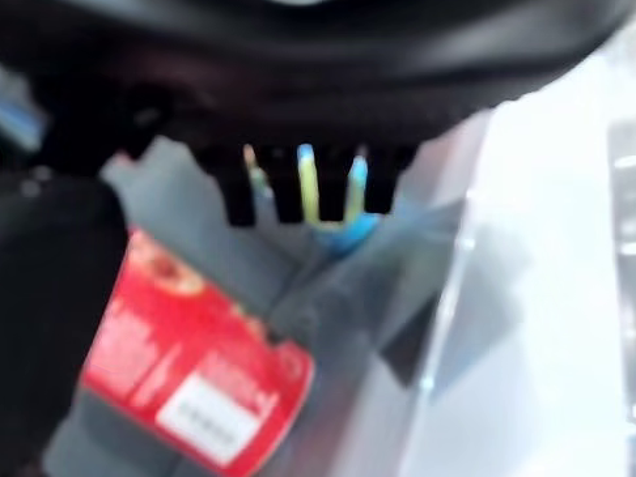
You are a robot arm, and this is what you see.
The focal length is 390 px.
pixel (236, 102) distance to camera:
0.06 meters
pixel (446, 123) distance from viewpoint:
0.07 meters
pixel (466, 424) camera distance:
0.10 meters
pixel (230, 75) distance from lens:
0.06 meters
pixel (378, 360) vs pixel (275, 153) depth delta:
0.05 meters
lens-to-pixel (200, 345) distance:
0.17 meters
